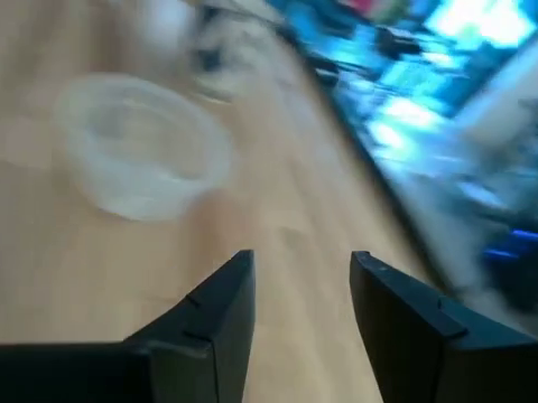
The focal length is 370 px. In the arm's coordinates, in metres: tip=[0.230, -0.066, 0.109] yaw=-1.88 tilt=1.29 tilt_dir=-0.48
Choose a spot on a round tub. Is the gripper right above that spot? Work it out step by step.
Round tub: pixel (145, 158)
Where the gripper would land: below the picture
Offset right in the picture ~ -0.059 m
Offset up in the picture ~ 0.175 m
Picture right, in the arm's axes = (cos(yaw), sin(yaw)) = (cos(-1.88), sin(-1.88)) = (-0.304, -0.953)
Picture up, in the arm's axes = (-sin(yaw), cos(yaw)) = (0.953, -0.304)
Move = offset right * picture right + offset up * picture up = -0.059 * (-0.304, -0.953) + 0.175 * (0.953, -0.304) = (0.185, 0.003) m
New position = tip + move = (0.230, -0.066) + (0.185, 0.003) = (0.415, -0.063) m
Length of the move = sqrt(0.185**2 + 0.003**2) = 0.185 m
Lined up (within 0.02 m)? 0.185 >= 0.02, so no
